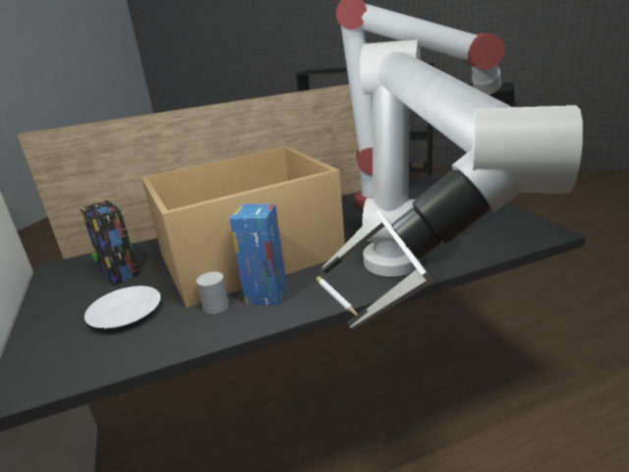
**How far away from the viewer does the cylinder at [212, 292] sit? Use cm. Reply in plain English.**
The estimated depth of the cylinder at [212, 292] from the camera is 93.2cm.

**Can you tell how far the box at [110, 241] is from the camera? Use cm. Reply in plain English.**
The box at [110, 241] appears at a camera distance of 106.5cm.

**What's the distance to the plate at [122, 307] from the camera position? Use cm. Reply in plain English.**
Judging by eye, the plate at [122, 307] is 100.1cm from the camera.

